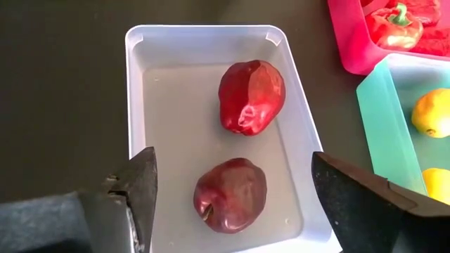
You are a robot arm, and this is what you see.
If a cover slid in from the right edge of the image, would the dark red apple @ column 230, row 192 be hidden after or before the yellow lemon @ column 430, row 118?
after

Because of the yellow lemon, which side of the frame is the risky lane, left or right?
right

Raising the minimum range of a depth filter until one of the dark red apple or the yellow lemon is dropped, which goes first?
the dark red apple

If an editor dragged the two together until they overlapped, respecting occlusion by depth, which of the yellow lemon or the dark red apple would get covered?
the yellow lemon

